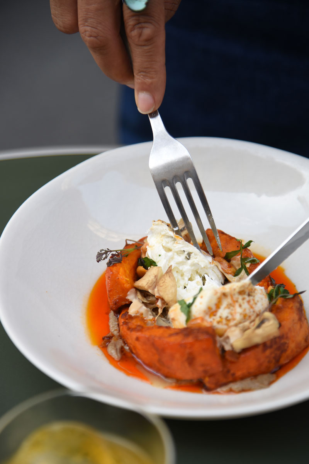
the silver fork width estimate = 2.7 cm
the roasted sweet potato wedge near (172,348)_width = 2.4 cm
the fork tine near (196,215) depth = 44.4 cm
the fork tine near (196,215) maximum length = 5.2 cm
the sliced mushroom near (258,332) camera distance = 34.9 cm
